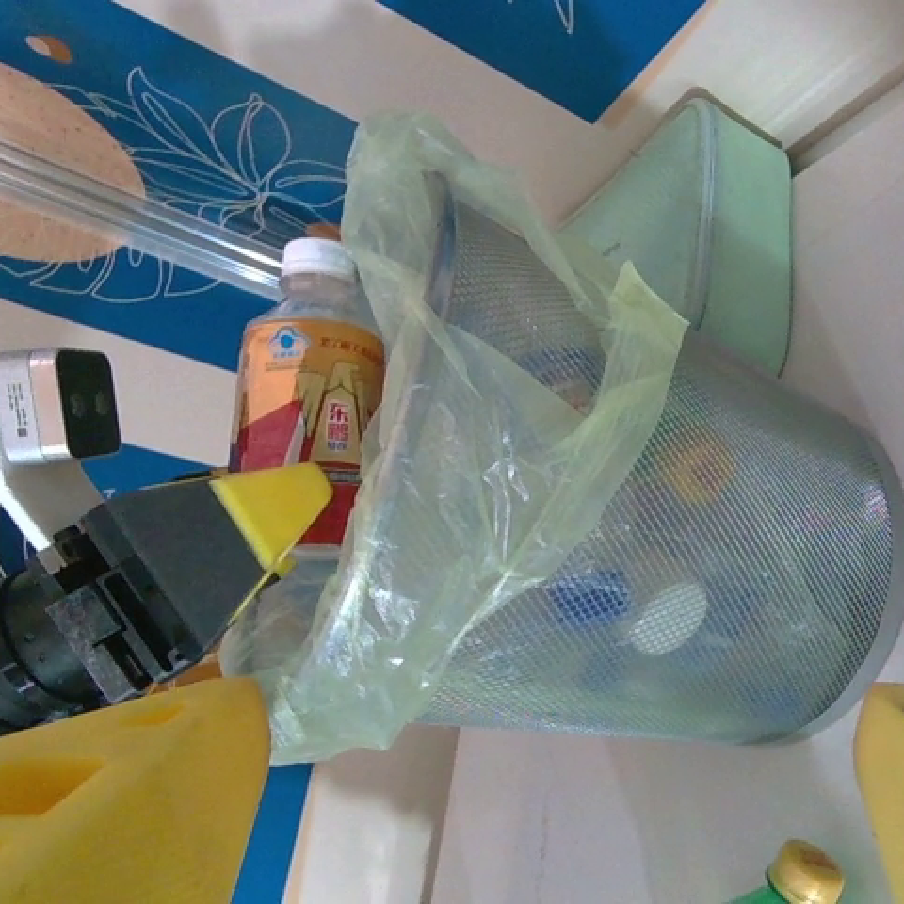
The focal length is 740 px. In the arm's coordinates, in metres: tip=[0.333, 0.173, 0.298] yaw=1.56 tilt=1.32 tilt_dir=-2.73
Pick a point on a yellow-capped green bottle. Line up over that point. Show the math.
Yellow-capped green bottle: at (805, 876)
Where the gripper would land: right of the image
Error right in the image ≈ -0.184 m
Error up in the image ≈ 0.009 m
Image right, in the arm's axes = (cos(yaw), sin(yaw)) = (cos(1.56), sin(1.56)) = (0.011, 1.000)
Image up, in the arm's axes = (-sin(yaw), cos(yaw)) = (-1.000, 0.011)
Move = error right × image right + error up × image up = -0.184 × (0.011, 1.000) + 0.009 × (-1.000, 0.011) = (-0.011, -0.184) m
New position = tip + move = (0.333, 0.173) + (-0.011, -0.184) = (0.322, -0.011) m
Length of the move = √((-0.011)² + (-0.184)²) = 0.184 m
Lined up before the move (within 0.02 m)? 0.184 ≥ 0.02, so no
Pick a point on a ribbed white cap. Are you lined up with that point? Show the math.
Ribbed white cap: at (306, 255)
Where the gripper would land: right of the image
Error right in the image ≈ -0.146 m
Error up in the image ≈ 0.216 m
Image right, in the arm's axes = (cos(yaw), sin(yaw)) = (cos(1.56), sin(1.56)) = (0.011, 1.000)
Image up, in the arm's axes = (-sin(yaw), cos(yaw)) = (-1.000, 0.011)
Move = error right × image right + error up × image up = -0.146 × (0.011, 1.000) + 0.216 × (-1.000, 0.011) = (-0.218, -0.144) m
New position = tip + move = (0.333, 0.173) + (-0.218, -0.144) = (0.115, 0.029) m
Length of the move = √((-0.218)² + (-0.144)²) = 0.261 m
Lined up (within 0.02 m)? 0.261 ≥ 0.02, so no
